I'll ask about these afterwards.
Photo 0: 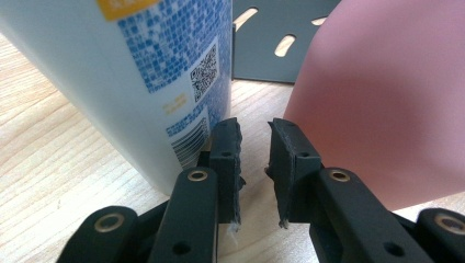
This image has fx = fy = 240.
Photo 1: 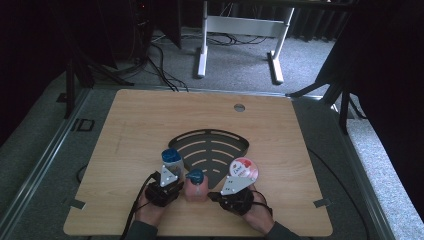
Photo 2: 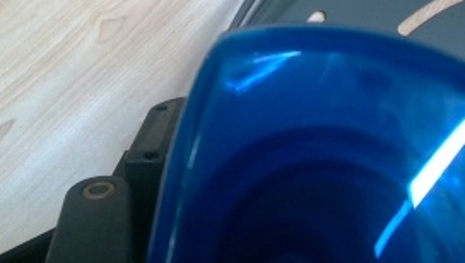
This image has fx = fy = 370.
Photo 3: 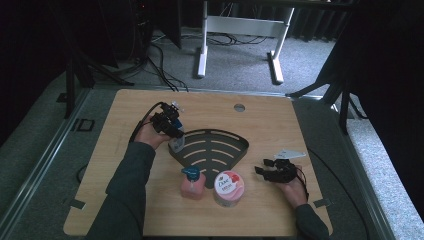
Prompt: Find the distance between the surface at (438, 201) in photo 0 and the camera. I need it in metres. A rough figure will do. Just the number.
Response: 0.10

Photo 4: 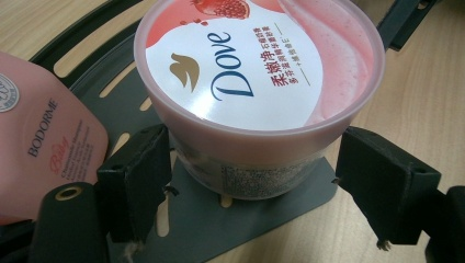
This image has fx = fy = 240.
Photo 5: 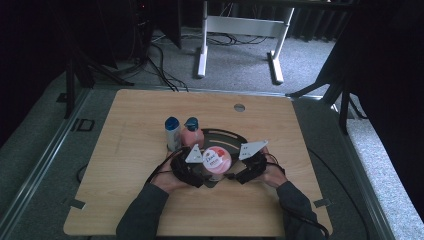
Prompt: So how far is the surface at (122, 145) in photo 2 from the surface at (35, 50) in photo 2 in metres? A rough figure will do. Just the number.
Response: 0.08

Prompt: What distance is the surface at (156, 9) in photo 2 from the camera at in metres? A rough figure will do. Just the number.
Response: 0.21

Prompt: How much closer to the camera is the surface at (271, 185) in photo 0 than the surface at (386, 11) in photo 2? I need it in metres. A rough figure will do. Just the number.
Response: 0.09

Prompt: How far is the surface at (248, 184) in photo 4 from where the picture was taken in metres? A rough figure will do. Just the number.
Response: 0.09

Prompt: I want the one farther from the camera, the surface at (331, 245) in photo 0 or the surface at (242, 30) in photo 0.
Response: surface at (242, 30) in photo 0

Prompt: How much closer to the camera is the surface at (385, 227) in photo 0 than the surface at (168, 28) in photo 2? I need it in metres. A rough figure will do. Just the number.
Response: 0.16

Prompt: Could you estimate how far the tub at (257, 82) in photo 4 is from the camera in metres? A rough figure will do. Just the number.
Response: 0.07

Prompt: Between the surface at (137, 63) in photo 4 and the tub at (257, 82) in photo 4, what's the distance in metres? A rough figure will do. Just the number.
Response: 0.04

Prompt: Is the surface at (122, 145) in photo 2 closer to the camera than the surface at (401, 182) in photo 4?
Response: No

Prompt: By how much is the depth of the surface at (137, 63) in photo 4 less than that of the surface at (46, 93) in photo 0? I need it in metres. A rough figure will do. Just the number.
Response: 0.07

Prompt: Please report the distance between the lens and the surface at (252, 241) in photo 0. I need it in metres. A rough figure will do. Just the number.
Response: 0.11

